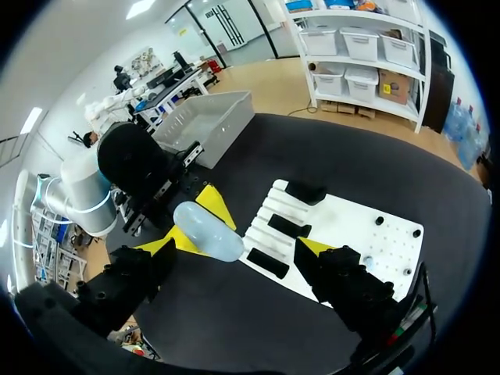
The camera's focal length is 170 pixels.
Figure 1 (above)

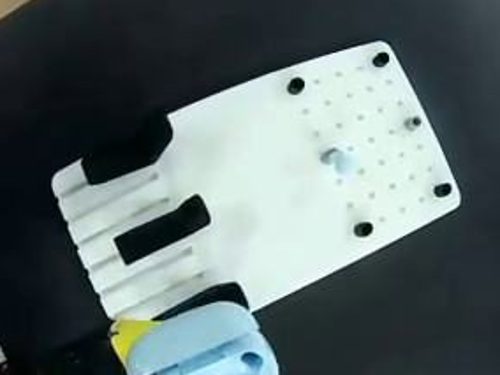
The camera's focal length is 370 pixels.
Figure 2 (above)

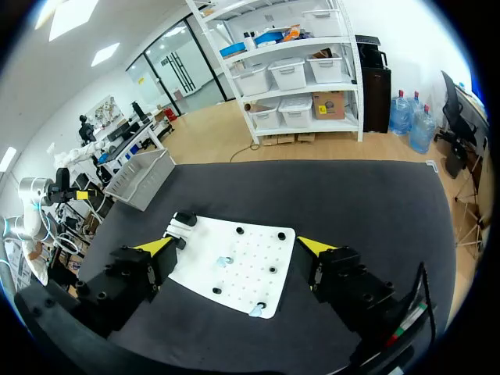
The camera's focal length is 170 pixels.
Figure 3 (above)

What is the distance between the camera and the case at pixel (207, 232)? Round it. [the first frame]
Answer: 0.10 m.
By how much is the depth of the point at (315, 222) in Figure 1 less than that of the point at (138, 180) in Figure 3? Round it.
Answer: 0.45 m.
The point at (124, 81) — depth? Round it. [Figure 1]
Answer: 2.11 m.
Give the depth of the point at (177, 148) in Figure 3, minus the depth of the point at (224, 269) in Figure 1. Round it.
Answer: 2.43 m.
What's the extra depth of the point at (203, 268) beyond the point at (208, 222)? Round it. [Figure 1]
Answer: 0.17 m.
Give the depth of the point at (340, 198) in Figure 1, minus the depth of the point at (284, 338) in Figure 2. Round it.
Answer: -0.04 m.
